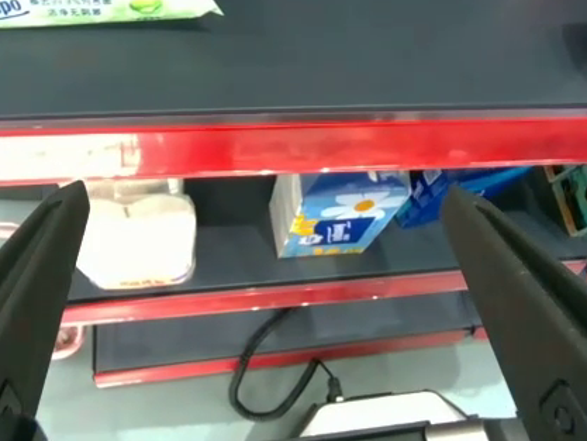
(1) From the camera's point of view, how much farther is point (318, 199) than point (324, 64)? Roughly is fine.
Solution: Roughly 220 mm.
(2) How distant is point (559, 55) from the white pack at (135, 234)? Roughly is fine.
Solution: Roughly 463 mm.
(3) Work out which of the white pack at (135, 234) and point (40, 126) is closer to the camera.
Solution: Point (40, 126).
